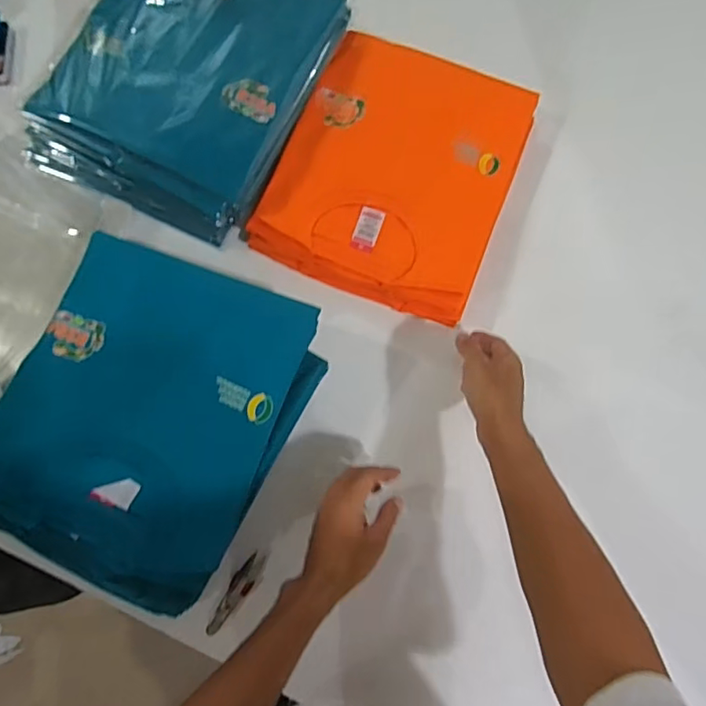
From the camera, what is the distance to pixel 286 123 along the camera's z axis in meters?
0.71

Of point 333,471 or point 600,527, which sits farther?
point 600,527

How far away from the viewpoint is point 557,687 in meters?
0.40

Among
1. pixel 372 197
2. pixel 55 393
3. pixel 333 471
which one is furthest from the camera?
pixel 372 197

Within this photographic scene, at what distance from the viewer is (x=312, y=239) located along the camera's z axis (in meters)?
0.71

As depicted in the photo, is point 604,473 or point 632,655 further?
point 604,473

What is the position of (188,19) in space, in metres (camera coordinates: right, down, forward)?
(-0.202, -0.401, 0.725)

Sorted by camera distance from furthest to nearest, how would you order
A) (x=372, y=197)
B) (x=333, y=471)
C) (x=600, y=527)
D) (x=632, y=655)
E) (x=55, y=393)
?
1. (x=600, y=527)
2. (x=372, y=197)
3. (x=333, y=471)
4. (x=55, y=393)
5. (x=632, y=655)

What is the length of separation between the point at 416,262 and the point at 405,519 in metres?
0.31

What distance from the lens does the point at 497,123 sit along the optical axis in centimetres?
74.6

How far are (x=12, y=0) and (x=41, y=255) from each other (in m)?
0.39

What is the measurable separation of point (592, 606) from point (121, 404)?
1.607 feet

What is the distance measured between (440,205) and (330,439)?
0.33 meters

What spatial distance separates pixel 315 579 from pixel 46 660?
4.290 ft

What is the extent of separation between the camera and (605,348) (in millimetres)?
1156

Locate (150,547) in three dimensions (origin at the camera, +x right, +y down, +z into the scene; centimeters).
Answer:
(-21.7, 21.1, 55.9)

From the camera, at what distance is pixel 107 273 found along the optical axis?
61.6 centimetres

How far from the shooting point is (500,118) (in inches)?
29.45

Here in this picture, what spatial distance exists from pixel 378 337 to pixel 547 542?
0.33 meters

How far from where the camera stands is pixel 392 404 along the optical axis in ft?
2.26

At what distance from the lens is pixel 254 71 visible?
717mm

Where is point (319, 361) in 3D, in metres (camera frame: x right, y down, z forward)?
(-0.038, 0.014, 0.615)
